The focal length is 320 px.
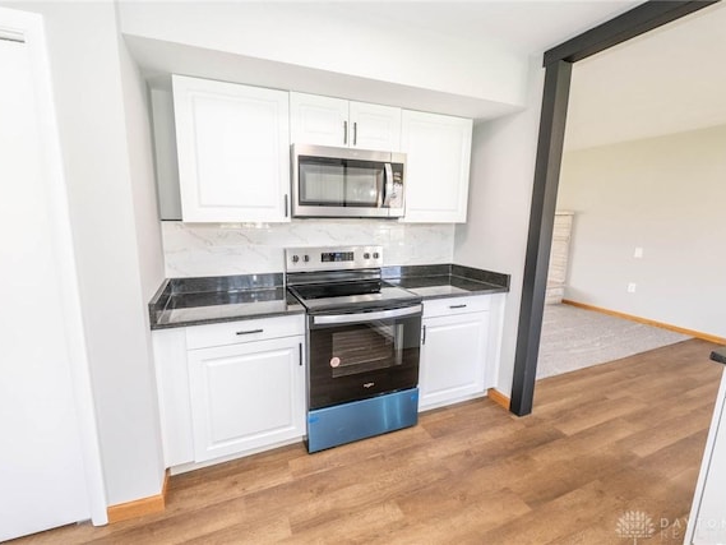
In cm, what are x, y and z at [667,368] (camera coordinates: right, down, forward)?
(292, 92, 322)

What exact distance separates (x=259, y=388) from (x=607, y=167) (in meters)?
5.47

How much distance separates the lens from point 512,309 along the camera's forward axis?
7.74 feet

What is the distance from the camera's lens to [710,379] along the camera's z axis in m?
2.99

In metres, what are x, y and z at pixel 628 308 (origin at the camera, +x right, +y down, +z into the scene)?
(3.68, 0.50, 4.64)

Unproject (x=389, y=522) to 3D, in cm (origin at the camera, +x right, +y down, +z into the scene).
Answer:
(12, 117, 150)

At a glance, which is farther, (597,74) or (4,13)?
(597,74)

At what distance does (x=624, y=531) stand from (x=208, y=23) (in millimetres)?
2938

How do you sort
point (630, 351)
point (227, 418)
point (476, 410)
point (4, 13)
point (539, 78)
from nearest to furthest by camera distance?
point (4, 13), point (227, 418), point (539, 78), point (476, 410), point (630, 351)

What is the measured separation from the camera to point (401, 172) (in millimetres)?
2077

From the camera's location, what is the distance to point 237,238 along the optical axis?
6.95 ft

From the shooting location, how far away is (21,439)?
1.28 metres

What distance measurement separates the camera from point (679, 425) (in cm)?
233

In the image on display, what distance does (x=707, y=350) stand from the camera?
3.63 metres

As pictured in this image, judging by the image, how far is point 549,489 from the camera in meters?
1.73

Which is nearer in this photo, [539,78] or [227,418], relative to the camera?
[227,418]

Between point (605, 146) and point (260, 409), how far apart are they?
565 centimetres

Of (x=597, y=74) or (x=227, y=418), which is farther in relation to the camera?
(x=597, y=74)

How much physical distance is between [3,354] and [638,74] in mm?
3961

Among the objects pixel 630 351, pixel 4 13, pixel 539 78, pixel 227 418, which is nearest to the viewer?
pixel 4 13

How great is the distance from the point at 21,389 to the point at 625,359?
15.1ft

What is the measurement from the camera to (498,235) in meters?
2.41

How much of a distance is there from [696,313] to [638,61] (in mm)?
3413
